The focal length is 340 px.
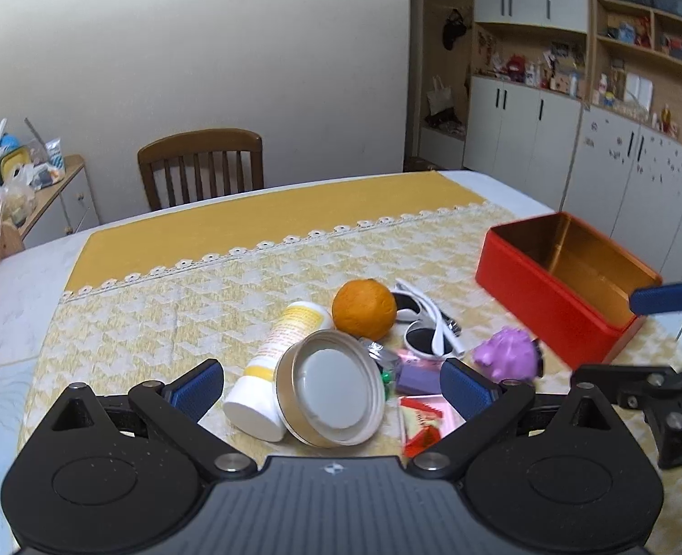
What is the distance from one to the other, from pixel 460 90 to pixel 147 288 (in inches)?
123.18

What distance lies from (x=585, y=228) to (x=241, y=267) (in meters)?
0.446

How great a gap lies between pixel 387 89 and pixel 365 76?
4.61 inches

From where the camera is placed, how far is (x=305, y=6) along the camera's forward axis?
0.911 m

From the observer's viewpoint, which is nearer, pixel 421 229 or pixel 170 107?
pixel 421 229

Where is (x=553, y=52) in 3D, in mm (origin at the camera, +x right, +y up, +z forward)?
(1567, 1645, 1710)

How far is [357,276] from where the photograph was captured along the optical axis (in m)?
0.368

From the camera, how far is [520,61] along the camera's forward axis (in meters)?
1.984

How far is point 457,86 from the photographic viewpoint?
8.580 ft

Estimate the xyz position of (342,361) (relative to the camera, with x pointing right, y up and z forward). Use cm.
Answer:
(0.1, -5.5, 22.0)

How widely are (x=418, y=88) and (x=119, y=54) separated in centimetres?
267.7

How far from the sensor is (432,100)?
2773 millimetres

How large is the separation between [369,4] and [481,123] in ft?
5.320

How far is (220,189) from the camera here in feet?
3.582

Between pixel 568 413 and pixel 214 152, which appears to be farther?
pixel 214 152

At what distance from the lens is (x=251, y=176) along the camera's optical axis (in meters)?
1.059

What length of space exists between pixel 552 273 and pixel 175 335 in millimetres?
470

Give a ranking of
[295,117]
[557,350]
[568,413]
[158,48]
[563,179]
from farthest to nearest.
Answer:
1. [563,179]
2. [295,117]
3. [158,48]
4. [557,350]
5. [568,413]

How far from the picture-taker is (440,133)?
2742mm

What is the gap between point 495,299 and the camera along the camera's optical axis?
0.336 metres

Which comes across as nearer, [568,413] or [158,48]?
[568,413]

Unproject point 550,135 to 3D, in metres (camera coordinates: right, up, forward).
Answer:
(1.363, 0.918, 1.752)

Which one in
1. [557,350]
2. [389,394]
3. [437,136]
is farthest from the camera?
[437,136]
